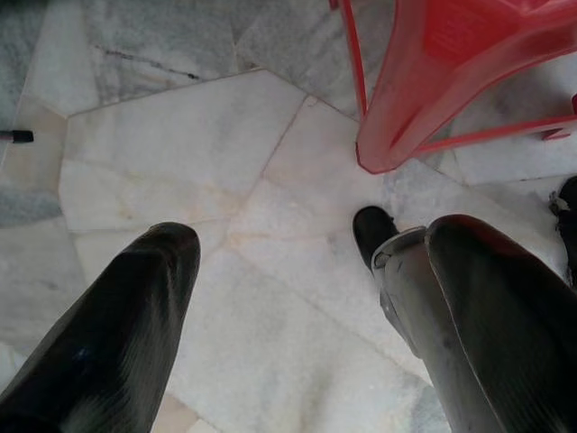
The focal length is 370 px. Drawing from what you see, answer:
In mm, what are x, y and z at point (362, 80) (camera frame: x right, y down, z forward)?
(98, -185, 507)

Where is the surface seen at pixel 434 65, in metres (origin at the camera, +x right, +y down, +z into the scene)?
(0.088, -0.093, 0.227)

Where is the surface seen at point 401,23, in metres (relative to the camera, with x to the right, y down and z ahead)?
(0.073, -0.127, 0.242)

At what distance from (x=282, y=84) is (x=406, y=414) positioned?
24.49 inches

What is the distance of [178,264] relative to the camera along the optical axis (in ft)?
0.270

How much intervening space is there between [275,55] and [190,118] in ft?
0.625

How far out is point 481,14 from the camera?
184 millimetres

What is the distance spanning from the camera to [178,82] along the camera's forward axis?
67.0cm

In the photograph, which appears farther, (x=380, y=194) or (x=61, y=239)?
(x=61, y=239)

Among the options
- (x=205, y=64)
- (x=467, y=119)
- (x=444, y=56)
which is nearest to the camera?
(x=444, y=56)

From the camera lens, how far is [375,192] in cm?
63.3

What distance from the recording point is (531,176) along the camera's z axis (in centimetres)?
60.0

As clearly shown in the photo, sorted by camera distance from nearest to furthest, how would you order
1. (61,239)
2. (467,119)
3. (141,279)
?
(141,279) < (467,119) < (61,239)

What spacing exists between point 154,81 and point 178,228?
2.216ft

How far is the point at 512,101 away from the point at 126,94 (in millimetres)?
681

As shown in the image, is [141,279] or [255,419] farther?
[255,419]

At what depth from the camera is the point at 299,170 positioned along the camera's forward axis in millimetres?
647

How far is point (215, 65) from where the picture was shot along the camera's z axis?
25.90 inches

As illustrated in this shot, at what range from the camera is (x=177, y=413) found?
0.706 meters

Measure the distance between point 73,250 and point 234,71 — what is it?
474mm

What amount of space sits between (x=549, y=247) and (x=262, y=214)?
48.7 centimetres

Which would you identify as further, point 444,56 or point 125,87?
point 125,87

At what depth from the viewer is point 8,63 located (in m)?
0.728
